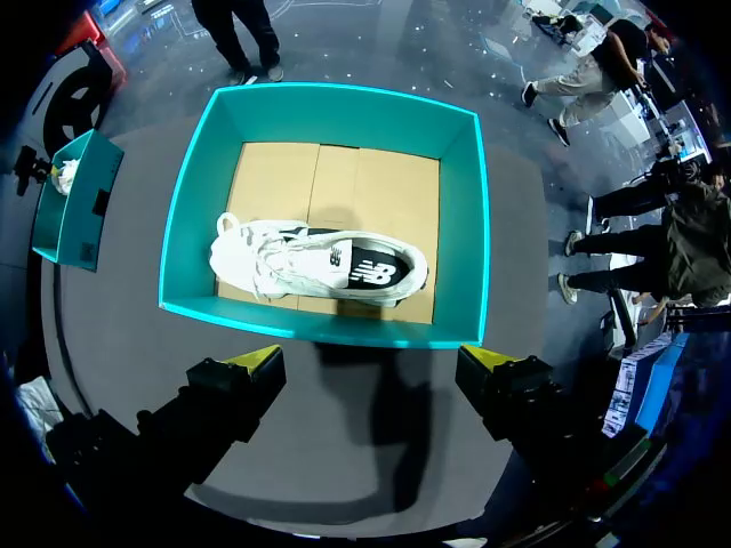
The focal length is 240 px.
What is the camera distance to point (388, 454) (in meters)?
0.34

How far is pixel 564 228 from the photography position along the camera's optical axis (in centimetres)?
138.0

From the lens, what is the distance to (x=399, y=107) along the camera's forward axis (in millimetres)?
279

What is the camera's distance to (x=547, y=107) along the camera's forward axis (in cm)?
155.6

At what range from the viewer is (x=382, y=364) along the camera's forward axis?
357 millimetres

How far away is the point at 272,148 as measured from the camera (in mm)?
361

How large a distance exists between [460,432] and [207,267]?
530 millimetres

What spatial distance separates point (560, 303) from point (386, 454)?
5.360 ft

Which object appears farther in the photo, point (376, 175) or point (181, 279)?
point (376, 175)

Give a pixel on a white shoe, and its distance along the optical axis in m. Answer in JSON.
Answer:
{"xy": [324, 263], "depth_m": 0.258}

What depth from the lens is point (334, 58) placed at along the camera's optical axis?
126.0cm

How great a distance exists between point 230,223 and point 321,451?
422 millimetres

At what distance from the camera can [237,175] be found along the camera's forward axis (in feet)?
1.15

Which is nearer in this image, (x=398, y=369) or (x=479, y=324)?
(x=479, y=324)

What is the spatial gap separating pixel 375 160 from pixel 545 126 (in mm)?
2194

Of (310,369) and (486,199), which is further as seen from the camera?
(310,369)

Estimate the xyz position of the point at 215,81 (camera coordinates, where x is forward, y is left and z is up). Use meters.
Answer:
(1.131, 1.155, 1.348)

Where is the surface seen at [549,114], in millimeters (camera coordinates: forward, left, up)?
(1545, -1751, 1452)
